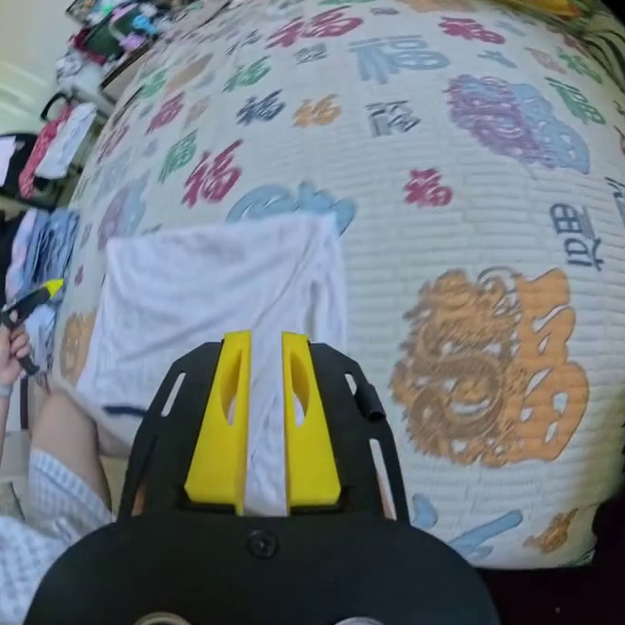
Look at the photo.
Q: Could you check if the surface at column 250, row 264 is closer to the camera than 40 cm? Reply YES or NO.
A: YES
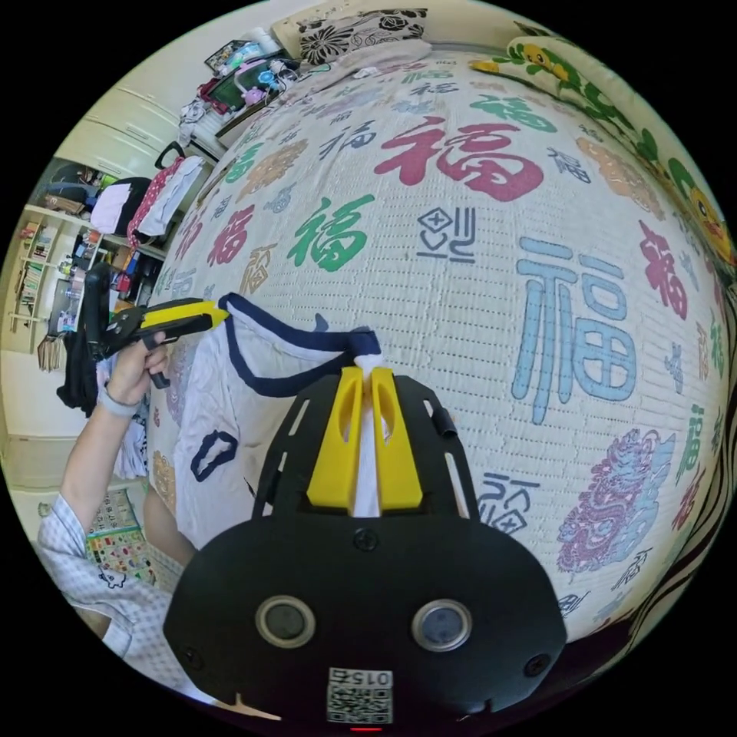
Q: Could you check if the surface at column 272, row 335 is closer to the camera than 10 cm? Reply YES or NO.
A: NO
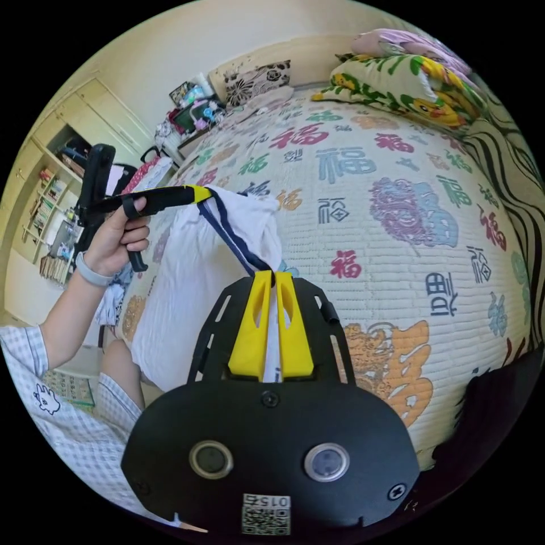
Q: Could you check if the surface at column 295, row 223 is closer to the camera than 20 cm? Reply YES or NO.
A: NO
